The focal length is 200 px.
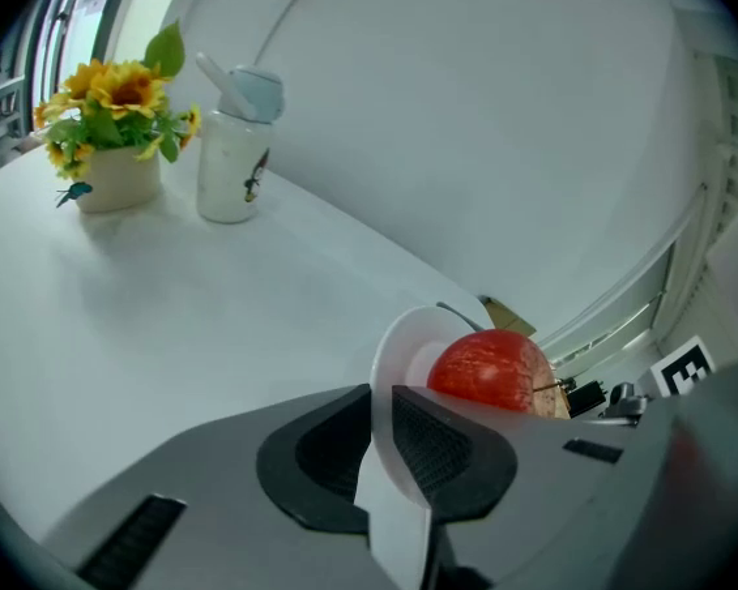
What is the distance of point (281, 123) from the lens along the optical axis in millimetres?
372

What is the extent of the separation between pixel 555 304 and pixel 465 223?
0.828 meters

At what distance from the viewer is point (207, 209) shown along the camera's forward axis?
0.631ft

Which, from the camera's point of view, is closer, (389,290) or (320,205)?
(389,290)

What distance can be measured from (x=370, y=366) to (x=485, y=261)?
0.653 m

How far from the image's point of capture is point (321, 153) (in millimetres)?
431

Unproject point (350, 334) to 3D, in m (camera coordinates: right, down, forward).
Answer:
(-0.021, 0.047, 0.227)

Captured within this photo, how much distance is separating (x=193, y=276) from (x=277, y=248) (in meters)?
0.110

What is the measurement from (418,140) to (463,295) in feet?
1.368

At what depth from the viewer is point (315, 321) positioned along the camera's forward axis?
212 millimetres

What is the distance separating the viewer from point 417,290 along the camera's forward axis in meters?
0.374

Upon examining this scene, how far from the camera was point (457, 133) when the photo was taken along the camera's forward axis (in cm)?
38.4

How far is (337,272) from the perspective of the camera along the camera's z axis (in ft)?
0.927

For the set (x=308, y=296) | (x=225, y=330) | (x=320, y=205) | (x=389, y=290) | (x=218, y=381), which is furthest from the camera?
(x=320, y=205)

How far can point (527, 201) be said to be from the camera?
48.5 centimetres

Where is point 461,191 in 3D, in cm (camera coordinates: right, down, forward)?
(26.3, -29.7, 49.1)

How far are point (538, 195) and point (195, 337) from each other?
32.91 inches

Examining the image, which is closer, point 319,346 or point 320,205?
point 319,346

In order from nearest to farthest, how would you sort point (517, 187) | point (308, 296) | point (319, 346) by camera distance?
point (319, 346)
point (308, 296)
point (517, 187)

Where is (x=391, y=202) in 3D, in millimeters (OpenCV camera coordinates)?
(62, -262, 527)

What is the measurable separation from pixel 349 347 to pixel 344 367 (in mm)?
25

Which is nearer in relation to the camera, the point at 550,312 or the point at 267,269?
the point at 267,269

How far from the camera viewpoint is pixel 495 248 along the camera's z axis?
0.619 metres
